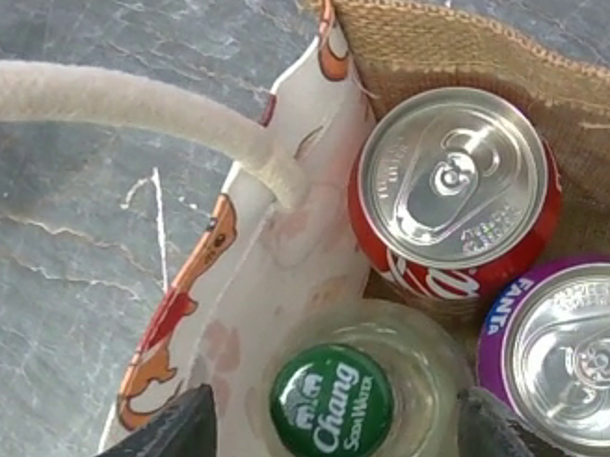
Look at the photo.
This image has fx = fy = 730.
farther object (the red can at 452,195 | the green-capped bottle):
The red can
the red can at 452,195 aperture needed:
60 mm
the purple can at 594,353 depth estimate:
197 mm
